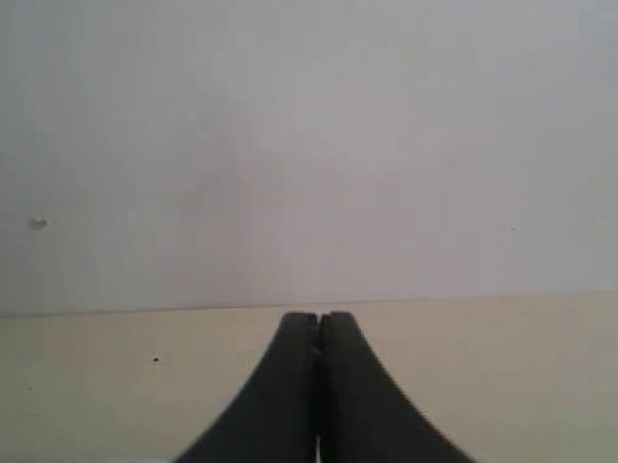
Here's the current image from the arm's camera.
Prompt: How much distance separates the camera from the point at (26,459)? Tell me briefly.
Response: The depth is 517 millimeters.

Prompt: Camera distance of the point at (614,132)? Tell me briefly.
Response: Estimated at 647 millimeters.

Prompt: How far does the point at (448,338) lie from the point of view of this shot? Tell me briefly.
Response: Estimated at 639 millimeters.

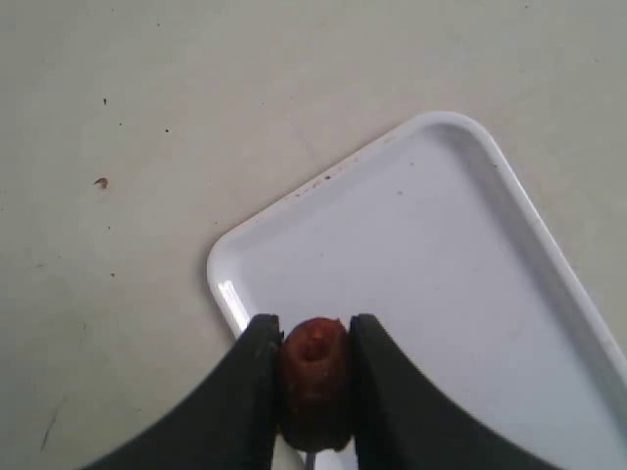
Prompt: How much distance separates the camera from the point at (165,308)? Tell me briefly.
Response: The depth is 340 millimeters.

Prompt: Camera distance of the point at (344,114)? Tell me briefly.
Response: Estimated at 274 millimeters.

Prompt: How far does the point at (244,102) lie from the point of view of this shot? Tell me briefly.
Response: Estimated at 294 millimeters.

